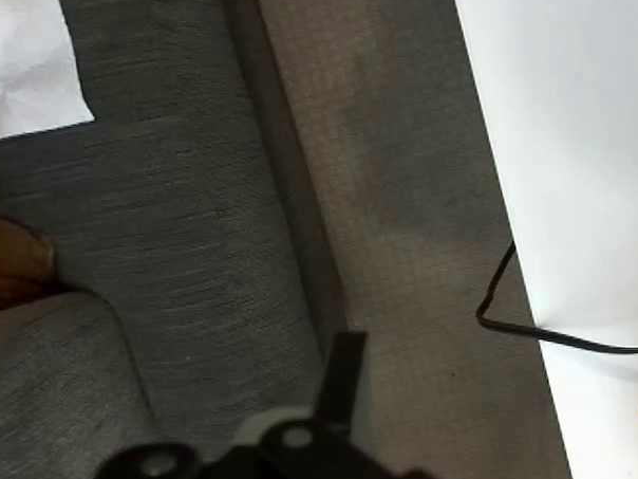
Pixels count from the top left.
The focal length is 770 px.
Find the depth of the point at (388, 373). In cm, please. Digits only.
139.9

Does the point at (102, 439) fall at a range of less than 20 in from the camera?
Nope.

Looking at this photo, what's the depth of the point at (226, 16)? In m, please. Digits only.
0.994

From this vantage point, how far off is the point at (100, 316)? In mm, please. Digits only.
955

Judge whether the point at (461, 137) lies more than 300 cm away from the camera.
Nope.

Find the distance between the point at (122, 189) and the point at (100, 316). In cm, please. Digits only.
15.4

